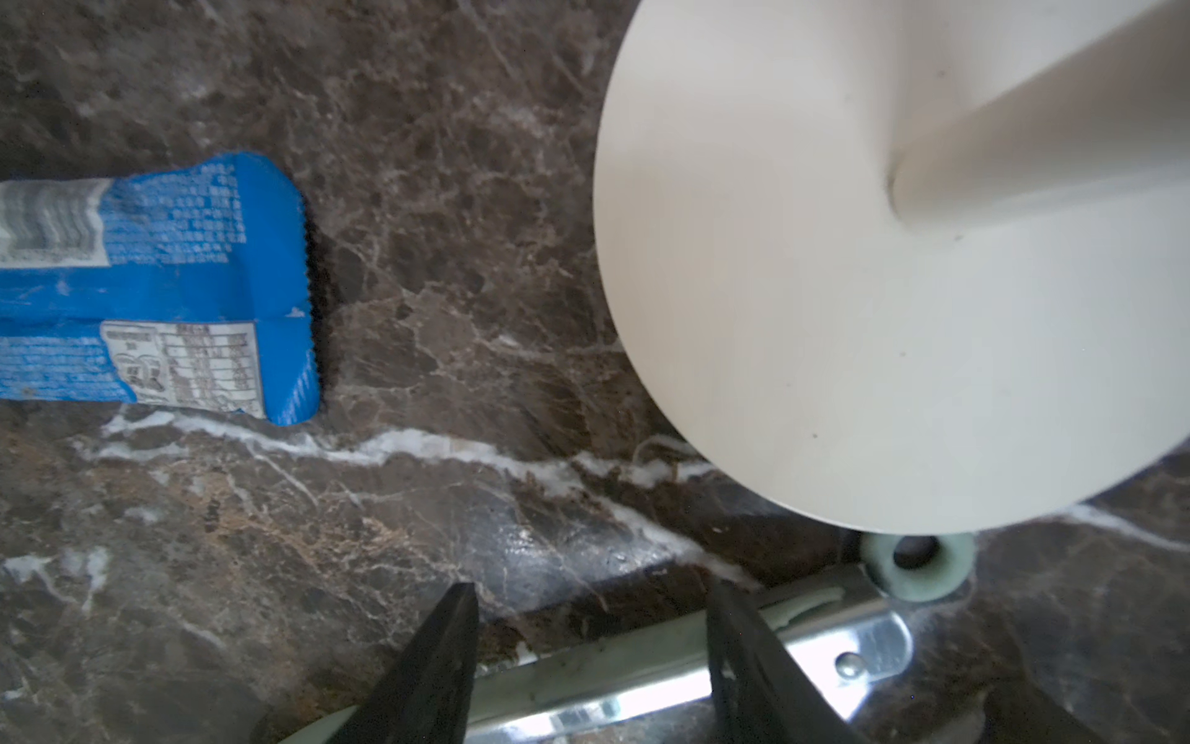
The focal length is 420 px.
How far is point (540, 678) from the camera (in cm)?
10.8
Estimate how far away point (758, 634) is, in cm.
7.7
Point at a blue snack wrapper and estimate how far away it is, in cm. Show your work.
Pixel: (155, 292)
Endpoints: (159, 173), (159, 404)
Size in pixels = 404 - 173 = 231 px
Real size ≈ 5.5 cm
Depth = focal length × real size / size in pixels = 420 × 5.5 / 231 = 10.0 cm
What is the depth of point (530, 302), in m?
0.10
